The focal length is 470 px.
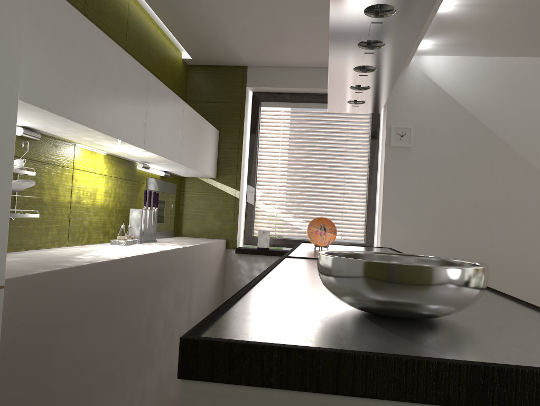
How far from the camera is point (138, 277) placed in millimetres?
2243

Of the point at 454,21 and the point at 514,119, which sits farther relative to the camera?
the point at 514,119

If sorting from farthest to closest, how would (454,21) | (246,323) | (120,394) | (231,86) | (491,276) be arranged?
(231,86)
(491,276)
(454,21)
(120,394)
(246,323)

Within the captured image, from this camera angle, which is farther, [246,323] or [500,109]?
[500,109]

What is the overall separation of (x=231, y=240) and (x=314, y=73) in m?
1.67

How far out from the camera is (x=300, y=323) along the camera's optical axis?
0.76 meters

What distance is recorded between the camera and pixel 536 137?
385cm

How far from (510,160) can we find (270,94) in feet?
7.07

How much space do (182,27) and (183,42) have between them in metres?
0.32

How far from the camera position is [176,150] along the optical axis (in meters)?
3.11

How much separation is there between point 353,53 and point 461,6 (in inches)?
63.8

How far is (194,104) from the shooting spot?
4319 mm

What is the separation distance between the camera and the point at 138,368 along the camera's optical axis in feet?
7.59

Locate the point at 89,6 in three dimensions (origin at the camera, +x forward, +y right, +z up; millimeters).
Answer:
(2549, -984, 1069)

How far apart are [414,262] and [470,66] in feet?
11.3

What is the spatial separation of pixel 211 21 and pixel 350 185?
1.89 meters

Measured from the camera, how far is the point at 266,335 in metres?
0.66

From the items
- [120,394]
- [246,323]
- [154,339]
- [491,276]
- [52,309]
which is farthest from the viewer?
[491,276]

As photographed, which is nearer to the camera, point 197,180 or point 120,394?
point 120,394

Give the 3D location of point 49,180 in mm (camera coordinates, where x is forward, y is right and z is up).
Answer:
(2272, -1070, 110)

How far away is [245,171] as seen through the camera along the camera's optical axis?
4.48 meters

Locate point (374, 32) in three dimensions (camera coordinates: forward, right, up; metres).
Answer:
(1.68, 0.38, 0.61)

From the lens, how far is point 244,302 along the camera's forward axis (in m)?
0.91
